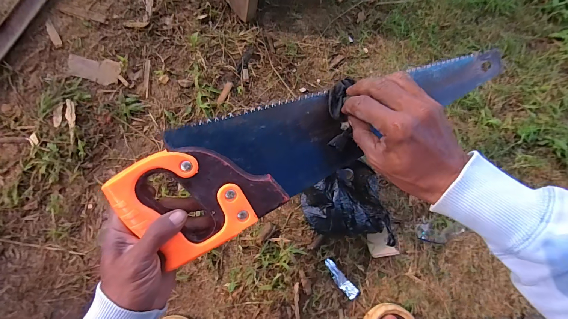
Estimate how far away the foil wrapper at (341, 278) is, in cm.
52.8
